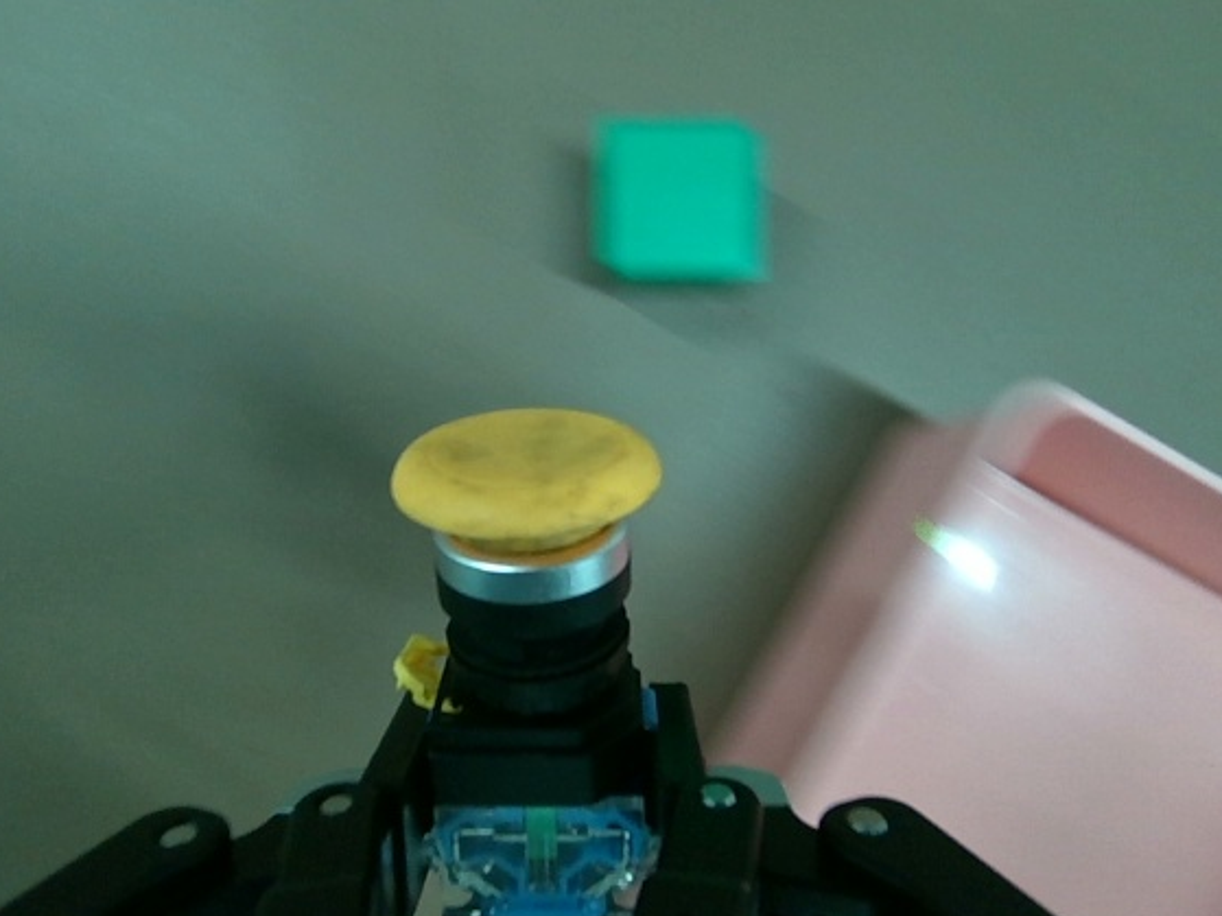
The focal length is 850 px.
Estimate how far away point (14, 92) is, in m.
0.314
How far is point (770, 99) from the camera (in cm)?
31.7
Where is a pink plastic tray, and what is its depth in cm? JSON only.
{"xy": [1039, 648], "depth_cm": 32.4}
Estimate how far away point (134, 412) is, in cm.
31.8
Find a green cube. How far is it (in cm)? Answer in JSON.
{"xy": [678, 193], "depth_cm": 27.1}
